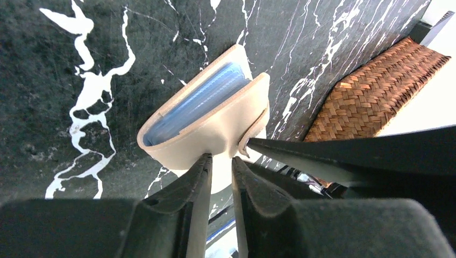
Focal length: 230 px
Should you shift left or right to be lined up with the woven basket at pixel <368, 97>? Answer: Right.
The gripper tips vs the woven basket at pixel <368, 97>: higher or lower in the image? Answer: Lower.
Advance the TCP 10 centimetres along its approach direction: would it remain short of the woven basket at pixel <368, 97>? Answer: Yes.
